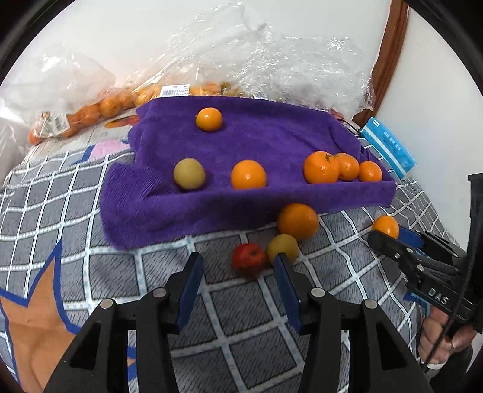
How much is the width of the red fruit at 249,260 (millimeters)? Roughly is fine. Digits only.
24
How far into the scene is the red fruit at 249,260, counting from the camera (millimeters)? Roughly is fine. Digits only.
114
